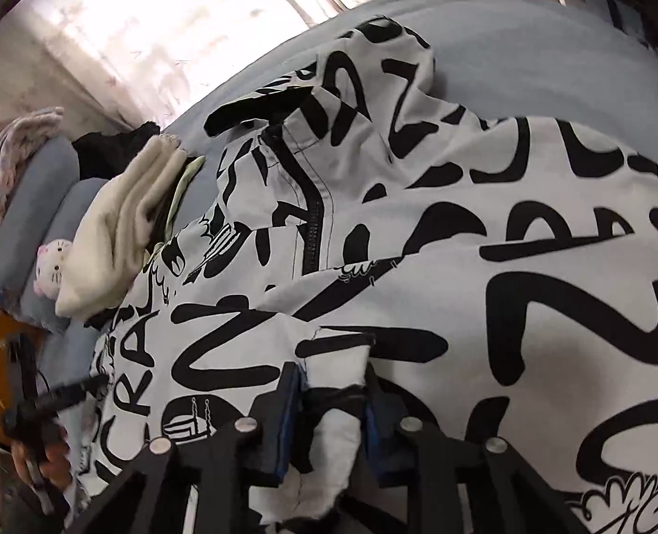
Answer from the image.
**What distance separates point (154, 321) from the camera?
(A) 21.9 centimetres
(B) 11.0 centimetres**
A

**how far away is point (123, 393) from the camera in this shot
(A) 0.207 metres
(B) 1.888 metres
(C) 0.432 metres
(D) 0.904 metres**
A

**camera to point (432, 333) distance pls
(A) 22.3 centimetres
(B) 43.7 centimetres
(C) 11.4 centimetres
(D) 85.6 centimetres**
C

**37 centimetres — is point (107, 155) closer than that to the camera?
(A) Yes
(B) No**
B

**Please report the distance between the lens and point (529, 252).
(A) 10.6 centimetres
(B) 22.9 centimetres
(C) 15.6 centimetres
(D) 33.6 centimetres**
A

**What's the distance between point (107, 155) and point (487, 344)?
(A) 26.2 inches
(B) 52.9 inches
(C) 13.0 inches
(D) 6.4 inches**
B

